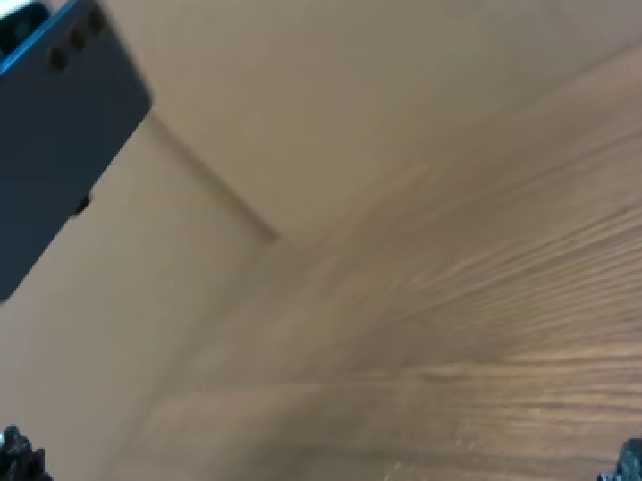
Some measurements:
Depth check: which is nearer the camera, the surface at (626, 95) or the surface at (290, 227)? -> The surface at (626, 95).
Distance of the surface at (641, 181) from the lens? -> 0.412m.
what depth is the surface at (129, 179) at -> 1.104m.
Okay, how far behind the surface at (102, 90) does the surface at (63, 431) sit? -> 0.621m.
